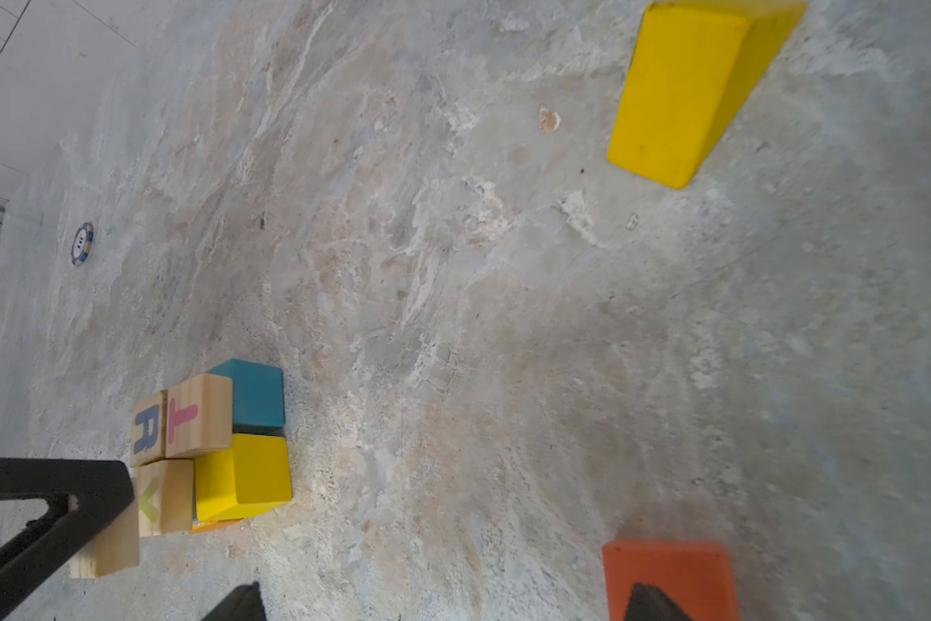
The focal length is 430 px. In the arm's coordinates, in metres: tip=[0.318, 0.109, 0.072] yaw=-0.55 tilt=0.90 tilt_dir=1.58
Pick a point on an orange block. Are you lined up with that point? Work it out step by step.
Orange block: at (686, 567)
Spot straight below the gripper: (538, 568)
Offset right in the image ≈ 0.045 m
Offset up in the image ≈ 0.005 m
Image right, in the arm's axes = (cos(yaw), sin(yaw)) = (cos(-0.55), sin(-0.55)) = (0.853, -0.523)
Image up, in the arm's axes = (-sin(yaw), cos(yaw)) = (0.523, 0.853)
Move = offset right × image right + offset up × image up = 0.045 × (0.853, -0.523) + 0.005 × (0.523, 0.853) = (0.041, -0.019) m
Goal = tip + move = (0.318, 0.109) + (0.041, -0.019) = (0.359, 0.090) m
Distance to move = √(0.041² + (-0.019)²) = 0.045 m
Lined up (within 0.02 m)? 0.045 ≥ 0.02, so no
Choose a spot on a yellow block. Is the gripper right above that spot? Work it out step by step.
Yellow block: at (711, 37)
Spot straight below the gripper: (538, 568)
Offset right in the image ≈ 0.069 m
Offset up in the image ≈ 0.130 m
Image right, in the arm's axes = (cos(yaw), sin(yaw)) = (cos(-0.55), sin(-0.55)) = (0.853, -0.523)
Image up, in the arm's axes = (-sin(yaw), cos(yaw)) = (0.523, 0.853)
Move = offset right × image right + offset up × image up = 0.069 × (0.853, -0.523) + 0.130 × (0.523, 0.853) = (0.127, 0.075) m
Goal = tip + move = (0.318, 0.109) + (0.127, 0.075) = (0.445, 0.184) m
Distance to move = √(0.127² + 0.075²) = 0.147 m
Lined up (within 0.02 m)? 0.147 ≥ 0.02, so no
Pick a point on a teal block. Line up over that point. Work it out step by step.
Teal block: at (255, 379)
Spot straight below the gripper: (538, 568)
Offset right in the image ≈ -0.132 m
Offset up in the image ≈ 0.073 m
Image right, in the arm's axes = (cos(yaw), sin(yaw)) = (cos(-0.55), sin(-0.55)) = (0.853, -0.523)
Image up, in the arm's axes = (-sin(yaw), cos(yaw)) = (0.523, 0.853)
Move = offset right × image right + offset up × image up = -0.132 × (0.853, -0.523) + 0.073 × (0.523, 0.853) = (-0.074, 0.131) m
Goal = tip + move = (0.318, 0.109) + (-0.074, 0.131) = (0.244, 0.240) m
Distance to move = √((-0.074)² + 0.131²) = 0.150 m
Lined up to begin with (within 0.02 m)? 0.150 ≥ 0.02, so no
